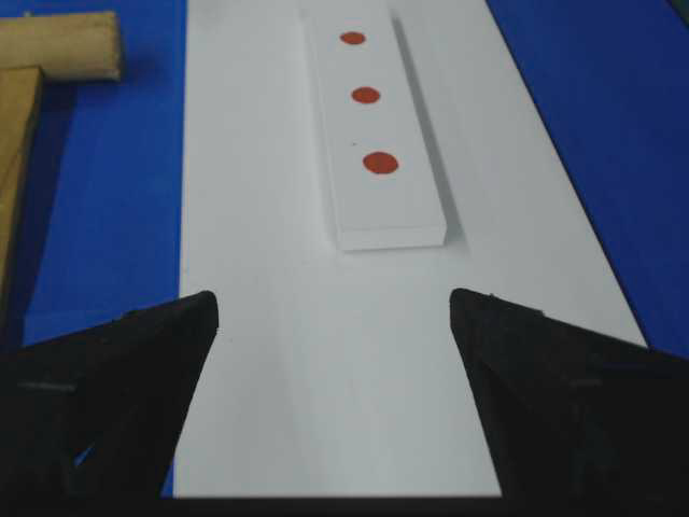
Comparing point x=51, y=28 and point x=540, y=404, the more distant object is point x=51, y=28.
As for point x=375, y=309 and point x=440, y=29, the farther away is point x=440, y=29.
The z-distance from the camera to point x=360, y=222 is 14.1 inches.
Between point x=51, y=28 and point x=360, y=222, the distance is 9.4 inches.
